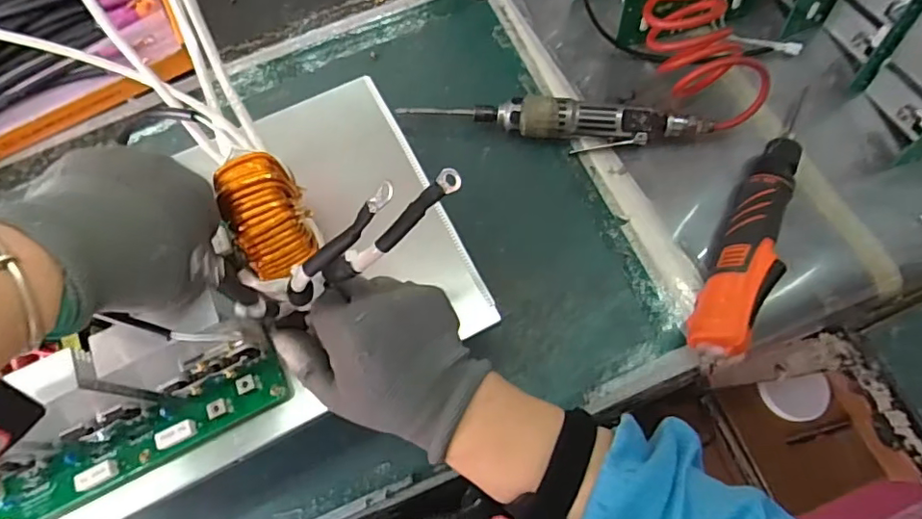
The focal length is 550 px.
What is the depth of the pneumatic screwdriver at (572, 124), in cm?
57.1
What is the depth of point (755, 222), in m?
0.48
